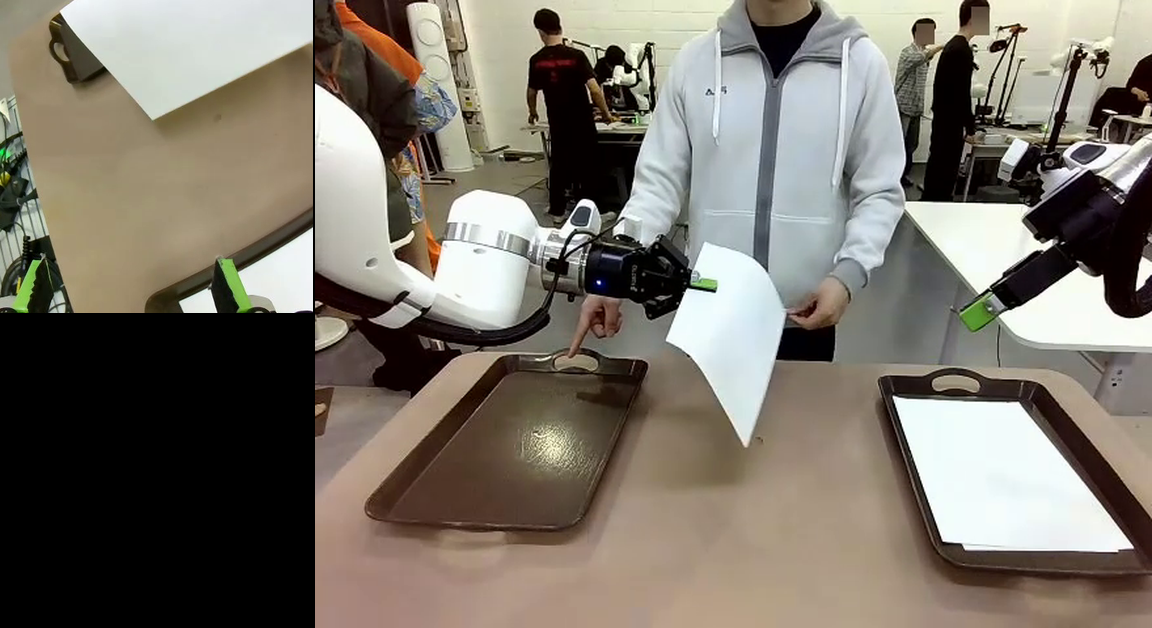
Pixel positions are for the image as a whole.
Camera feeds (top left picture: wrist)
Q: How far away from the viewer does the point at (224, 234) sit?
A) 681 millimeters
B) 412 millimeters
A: B) 412 millimeters
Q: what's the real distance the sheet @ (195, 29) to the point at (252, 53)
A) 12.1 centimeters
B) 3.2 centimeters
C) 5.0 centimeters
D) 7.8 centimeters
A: D) 7.8 centimeters
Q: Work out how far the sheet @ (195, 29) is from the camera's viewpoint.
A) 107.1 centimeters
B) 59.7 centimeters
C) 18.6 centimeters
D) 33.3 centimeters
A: D) 33.3 centimeters
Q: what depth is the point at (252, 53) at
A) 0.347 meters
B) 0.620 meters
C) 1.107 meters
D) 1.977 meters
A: A) 0.347 meters
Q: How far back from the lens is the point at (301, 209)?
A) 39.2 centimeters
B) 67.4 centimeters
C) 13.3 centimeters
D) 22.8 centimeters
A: A) 39.2 centimeters
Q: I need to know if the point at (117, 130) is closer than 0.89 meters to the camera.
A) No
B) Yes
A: B) Yes
